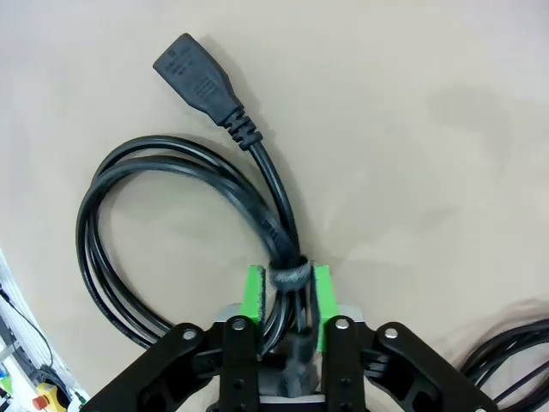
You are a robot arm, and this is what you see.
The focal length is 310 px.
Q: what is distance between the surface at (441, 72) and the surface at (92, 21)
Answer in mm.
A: 195 mm
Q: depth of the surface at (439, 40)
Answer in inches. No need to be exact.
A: 4 in
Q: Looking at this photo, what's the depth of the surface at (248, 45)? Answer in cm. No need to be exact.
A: 13 cm
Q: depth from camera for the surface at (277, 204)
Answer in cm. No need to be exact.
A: 14 cm
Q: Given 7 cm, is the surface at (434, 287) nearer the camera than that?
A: no
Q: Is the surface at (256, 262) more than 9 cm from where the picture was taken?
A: yes
